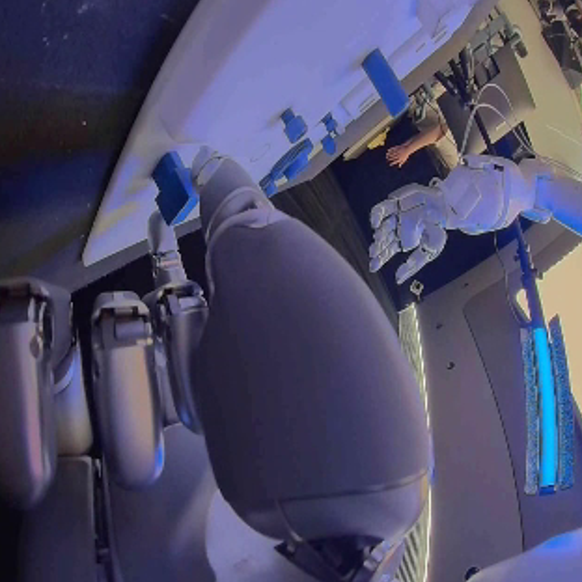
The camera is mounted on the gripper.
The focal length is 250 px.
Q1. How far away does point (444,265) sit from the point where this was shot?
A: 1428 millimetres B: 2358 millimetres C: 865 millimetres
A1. B

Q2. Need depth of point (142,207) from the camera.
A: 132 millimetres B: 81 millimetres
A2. A

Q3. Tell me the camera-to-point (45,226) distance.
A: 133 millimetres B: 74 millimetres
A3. B

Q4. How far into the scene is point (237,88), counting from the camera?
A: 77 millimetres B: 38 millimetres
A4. A

